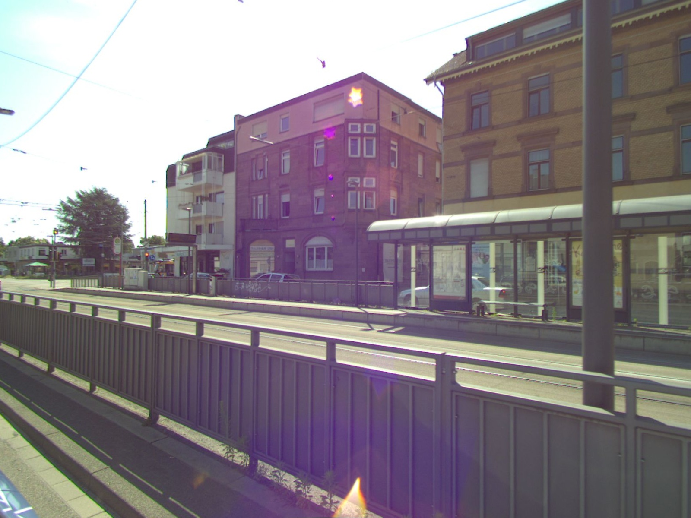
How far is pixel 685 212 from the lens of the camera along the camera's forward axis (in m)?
9.02

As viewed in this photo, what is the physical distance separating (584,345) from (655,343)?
1230 mm

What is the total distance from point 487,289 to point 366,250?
557 inches

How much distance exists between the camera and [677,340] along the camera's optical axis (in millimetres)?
8652

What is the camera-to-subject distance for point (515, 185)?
73.7 feet

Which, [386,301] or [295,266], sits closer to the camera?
[386,301]

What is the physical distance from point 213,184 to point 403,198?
673 inches

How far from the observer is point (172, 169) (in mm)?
44461

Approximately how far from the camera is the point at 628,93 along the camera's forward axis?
1.71 m

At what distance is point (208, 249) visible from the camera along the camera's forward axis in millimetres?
37313

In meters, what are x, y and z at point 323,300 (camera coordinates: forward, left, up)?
(17.63, 0.93, -1.67)

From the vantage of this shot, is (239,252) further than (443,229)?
Yes

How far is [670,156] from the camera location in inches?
729

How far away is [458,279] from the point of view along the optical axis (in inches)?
548

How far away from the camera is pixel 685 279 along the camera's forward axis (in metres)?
18.1

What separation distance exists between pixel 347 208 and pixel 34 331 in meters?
23.4

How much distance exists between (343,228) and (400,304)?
14.6 m

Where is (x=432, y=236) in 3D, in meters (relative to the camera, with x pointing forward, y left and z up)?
(12.54, -2.51, 0.62)

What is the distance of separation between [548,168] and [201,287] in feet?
62.9

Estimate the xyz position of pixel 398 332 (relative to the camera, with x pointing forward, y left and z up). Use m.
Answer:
(12.10, -1.47, -1.98)

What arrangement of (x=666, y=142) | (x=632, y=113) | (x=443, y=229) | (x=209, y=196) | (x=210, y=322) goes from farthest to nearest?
(x=209, y=196) → (x=666, y=142) → (x=210, y=322) → (x=443, y=229) → (x=632, y=113)

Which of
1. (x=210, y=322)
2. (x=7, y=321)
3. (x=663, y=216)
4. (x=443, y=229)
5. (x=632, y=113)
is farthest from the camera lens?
(x=210, y=322)

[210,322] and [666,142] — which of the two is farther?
[666,142]
